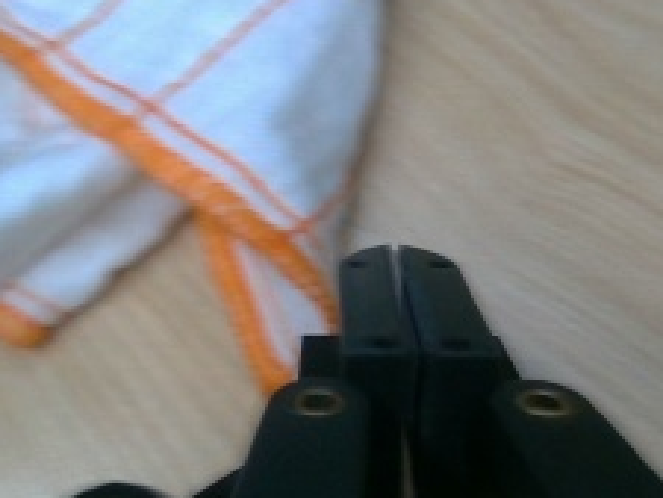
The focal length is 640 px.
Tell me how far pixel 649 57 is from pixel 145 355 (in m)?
0.155

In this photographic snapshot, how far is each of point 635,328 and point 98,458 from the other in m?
0.116

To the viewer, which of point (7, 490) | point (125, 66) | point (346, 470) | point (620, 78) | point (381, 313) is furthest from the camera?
point (620, 78)

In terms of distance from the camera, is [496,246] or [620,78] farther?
[620,78]

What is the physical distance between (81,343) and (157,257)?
2.7cm

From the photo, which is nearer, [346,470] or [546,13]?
[346,470]

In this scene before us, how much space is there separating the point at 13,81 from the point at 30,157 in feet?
0.122

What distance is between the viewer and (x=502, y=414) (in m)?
0.069

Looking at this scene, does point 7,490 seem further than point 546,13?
No

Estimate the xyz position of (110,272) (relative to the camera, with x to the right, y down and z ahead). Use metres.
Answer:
(-0.052, 0.006, 0.152)

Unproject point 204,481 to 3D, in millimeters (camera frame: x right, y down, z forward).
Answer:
(-25, 46, 123)

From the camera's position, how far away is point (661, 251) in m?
0.145

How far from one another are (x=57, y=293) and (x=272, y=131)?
0.062 m

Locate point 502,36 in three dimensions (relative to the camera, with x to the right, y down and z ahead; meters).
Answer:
(0.050, -0.062, 0.189)

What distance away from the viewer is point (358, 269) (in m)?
0.103

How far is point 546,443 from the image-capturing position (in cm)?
6.4

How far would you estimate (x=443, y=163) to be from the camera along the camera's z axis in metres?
0.164

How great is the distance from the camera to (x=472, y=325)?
84 millimetres

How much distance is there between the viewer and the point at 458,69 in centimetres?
18.3

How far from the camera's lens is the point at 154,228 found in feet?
0.509

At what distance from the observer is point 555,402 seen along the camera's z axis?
72 mm

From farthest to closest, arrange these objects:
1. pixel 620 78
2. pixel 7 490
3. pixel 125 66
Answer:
pixel 620 78, pixel 125 66, pixel 7 490

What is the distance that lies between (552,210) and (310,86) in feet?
0.210
